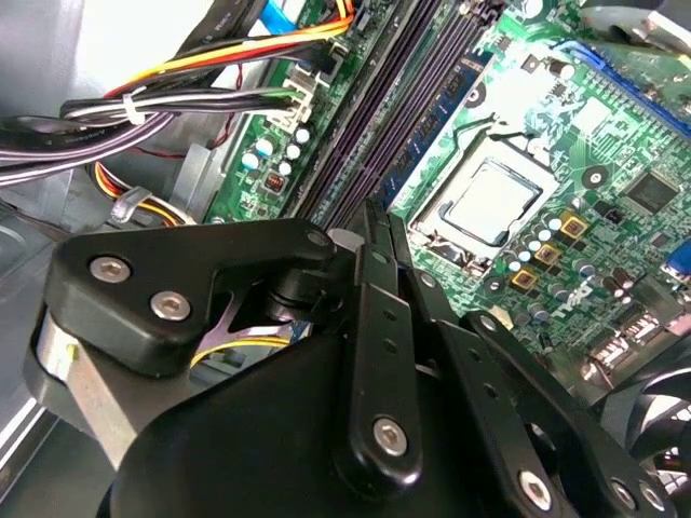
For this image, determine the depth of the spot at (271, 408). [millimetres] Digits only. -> 68
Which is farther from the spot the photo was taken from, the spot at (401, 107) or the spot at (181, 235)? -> spot at (401, 107)
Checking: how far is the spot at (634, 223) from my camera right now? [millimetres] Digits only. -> 219
